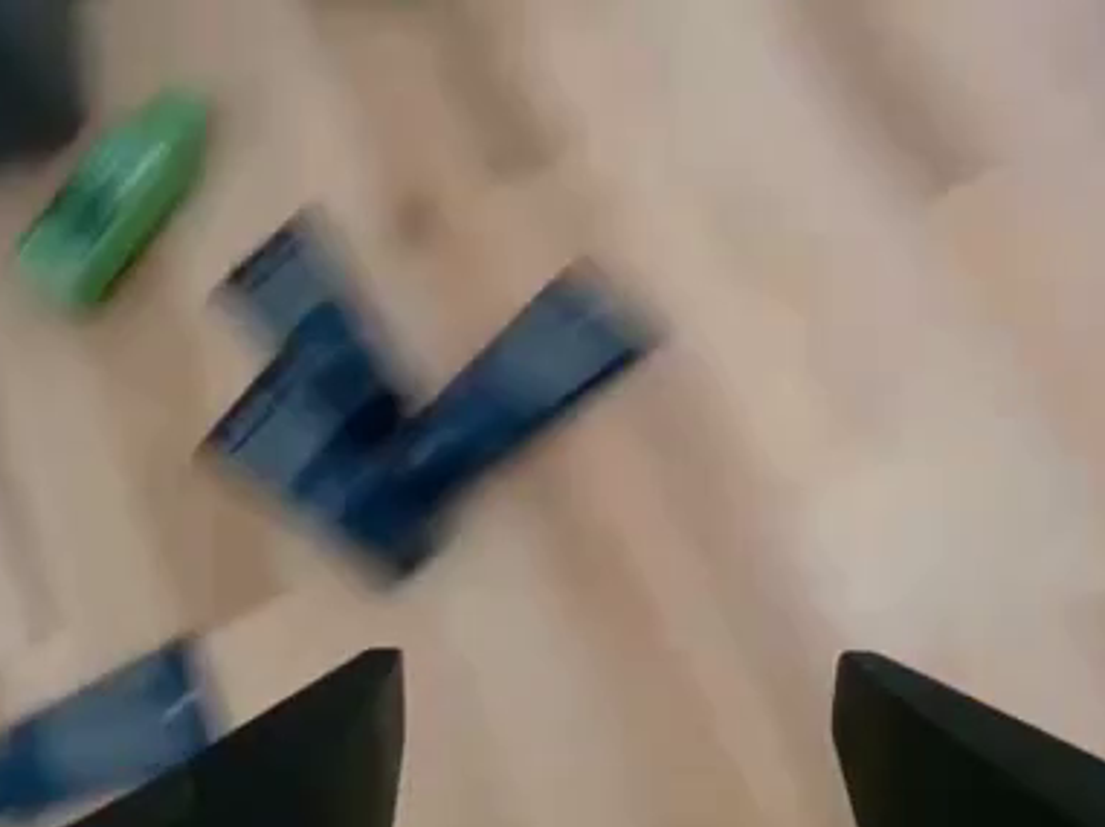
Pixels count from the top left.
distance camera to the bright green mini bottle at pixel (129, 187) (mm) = 374
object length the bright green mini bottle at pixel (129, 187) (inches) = 4
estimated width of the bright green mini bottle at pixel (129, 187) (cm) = 4
